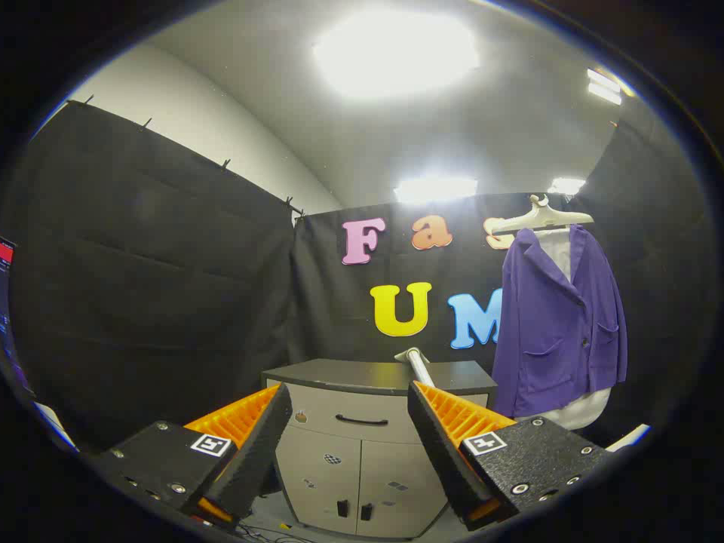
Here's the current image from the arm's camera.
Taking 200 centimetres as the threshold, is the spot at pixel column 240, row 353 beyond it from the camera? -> nope
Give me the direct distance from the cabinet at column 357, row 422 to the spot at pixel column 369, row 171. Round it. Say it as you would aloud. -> two hundred ninety-four centimetres
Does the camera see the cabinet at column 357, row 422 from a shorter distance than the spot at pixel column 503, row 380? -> yep
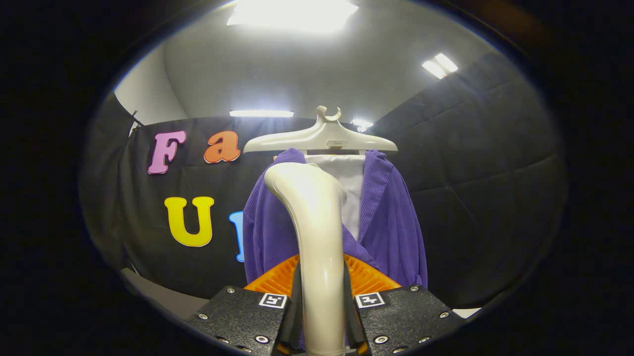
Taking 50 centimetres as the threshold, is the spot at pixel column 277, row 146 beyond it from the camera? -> nope
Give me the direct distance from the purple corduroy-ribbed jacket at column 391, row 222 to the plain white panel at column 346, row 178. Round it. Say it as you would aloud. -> fourteen centimetres
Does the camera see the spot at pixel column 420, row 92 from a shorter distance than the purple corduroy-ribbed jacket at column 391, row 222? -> nope
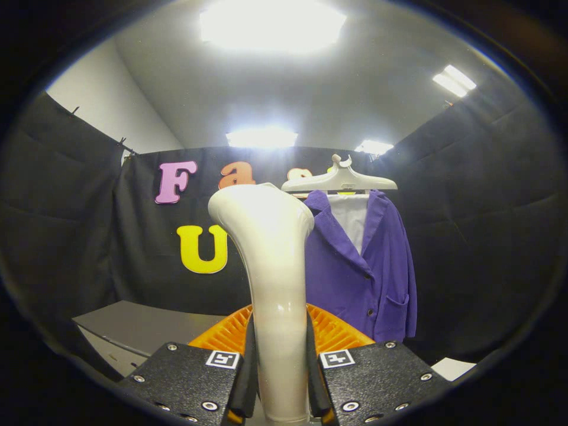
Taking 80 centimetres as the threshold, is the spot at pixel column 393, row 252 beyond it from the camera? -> nope
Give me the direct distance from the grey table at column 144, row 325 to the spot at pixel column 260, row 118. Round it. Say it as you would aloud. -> two hundred eighty-eight centimetres
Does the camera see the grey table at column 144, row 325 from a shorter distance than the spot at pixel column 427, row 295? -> yep
